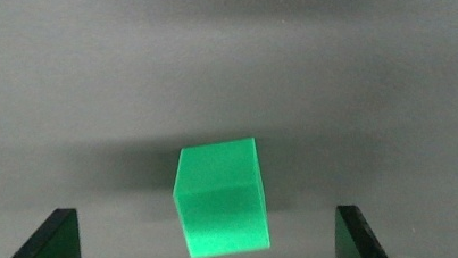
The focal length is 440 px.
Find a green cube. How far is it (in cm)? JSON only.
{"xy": [223, 198], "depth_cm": 17.6}
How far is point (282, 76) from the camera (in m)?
0.20
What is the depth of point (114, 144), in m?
0.21
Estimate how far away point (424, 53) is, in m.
0.19
